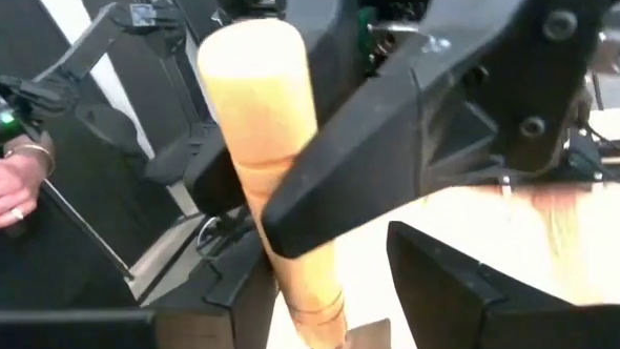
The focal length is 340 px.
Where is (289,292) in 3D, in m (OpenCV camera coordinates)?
(-0.006, 0.032, 0.094)

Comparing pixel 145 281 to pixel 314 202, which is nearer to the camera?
pixel 314 202

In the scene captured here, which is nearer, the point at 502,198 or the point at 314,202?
the point at 314,202

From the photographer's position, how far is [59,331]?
3.5cm

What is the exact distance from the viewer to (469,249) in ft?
1.515

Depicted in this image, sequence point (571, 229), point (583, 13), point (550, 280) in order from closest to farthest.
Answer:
point (583, 13) → point (550, 280) → point (571, 229)

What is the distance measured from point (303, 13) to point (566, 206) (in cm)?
50.9

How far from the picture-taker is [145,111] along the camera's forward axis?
8.513ft

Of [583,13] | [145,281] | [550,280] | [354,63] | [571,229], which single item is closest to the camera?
[583,13]

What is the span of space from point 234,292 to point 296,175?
0.080ft

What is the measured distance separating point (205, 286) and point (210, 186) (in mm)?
26

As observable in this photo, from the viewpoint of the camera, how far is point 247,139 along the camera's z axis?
6.2 centimetres

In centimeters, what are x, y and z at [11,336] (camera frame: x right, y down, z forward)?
(-3.1, 1.7, 3.5)

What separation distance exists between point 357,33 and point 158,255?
99.33 inches

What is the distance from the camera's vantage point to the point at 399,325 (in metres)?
0.410

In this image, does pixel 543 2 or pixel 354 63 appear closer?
pixel 543 2

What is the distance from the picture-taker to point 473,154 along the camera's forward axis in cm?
9.3

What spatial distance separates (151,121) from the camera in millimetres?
2633

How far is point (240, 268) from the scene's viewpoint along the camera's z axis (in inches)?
2.83

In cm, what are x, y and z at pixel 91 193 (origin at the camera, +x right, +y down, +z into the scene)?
(-130.7, 11.6, 202.1)

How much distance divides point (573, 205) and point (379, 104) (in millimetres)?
520

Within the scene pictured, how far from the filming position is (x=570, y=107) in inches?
3.49

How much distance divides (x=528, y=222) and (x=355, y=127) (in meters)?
0.494
